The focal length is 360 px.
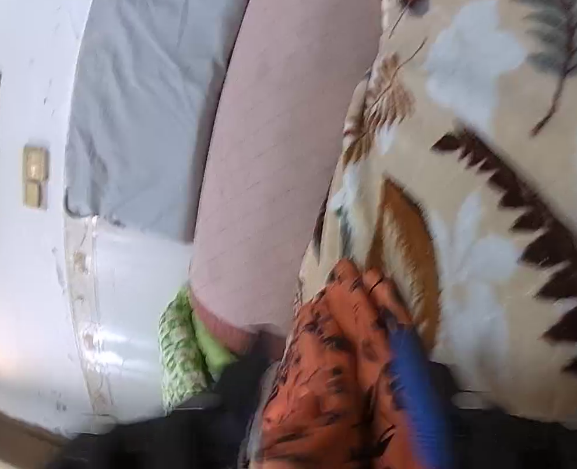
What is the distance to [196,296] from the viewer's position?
2.177 ft

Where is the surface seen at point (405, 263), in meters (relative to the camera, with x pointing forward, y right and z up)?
(0.259, 0.087, -0.022)

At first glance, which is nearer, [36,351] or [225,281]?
[225,281]

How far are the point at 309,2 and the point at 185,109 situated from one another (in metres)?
0.287

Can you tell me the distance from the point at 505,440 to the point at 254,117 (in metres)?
0.506

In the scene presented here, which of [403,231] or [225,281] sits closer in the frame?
[403,231]

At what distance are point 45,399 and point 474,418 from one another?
1589mm

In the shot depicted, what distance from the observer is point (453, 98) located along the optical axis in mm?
221

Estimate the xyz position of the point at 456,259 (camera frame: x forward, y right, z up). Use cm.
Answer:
(20.3, 10.2, -1.5)

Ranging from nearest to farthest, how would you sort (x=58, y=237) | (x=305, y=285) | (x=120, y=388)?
(x=305, y=285)
(x=58, y=237)
(x=120, y=388)

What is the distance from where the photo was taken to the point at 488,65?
184 millimetres

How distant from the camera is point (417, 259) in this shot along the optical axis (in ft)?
0.803

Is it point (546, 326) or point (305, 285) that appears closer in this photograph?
point (546, 326)

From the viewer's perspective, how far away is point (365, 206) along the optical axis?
0.345m

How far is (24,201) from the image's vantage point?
0.786m

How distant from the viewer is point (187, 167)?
63.7 cm

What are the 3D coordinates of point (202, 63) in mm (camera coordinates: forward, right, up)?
(560, -155, 292)

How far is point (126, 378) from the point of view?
105.8cm

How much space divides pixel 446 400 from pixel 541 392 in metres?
0.088

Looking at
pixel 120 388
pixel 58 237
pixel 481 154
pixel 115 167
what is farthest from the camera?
pixel 120 388

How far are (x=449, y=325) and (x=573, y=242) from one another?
9.7 centimetres

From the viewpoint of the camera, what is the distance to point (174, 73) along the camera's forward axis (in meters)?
0.572

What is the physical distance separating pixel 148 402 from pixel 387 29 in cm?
127.9
